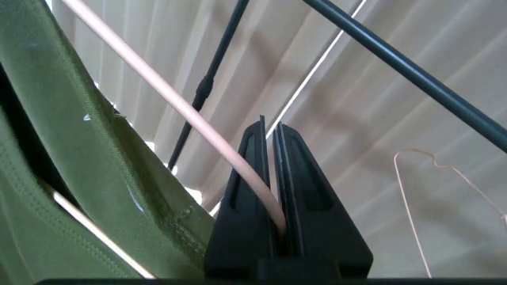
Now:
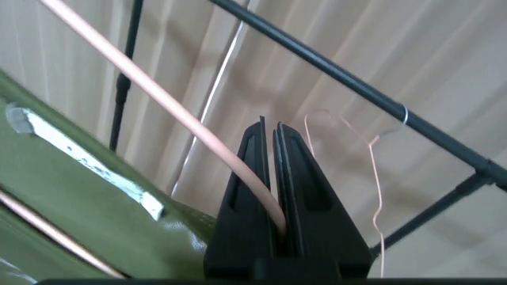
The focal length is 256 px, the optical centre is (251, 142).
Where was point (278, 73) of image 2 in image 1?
[365, 99]
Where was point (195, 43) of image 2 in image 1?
[275, 56]
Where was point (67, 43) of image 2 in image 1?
[145, 42]
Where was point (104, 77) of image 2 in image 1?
[174, 79]
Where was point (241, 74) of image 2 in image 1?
[321, 94]
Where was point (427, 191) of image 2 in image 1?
out of view
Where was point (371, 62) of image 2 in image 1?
[491, 101]
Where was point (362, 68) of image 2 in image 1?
[475, 107]
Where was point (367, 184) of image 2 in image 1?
[448, 237]
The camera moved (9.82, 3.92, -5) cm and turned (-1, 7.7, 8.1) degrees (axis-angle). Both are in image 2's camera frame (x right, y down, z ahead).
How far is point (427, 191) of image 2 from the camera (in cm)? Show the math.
Same point in image 1: out of view, so can't triangulate
Estimated depth: about 72.1 cm
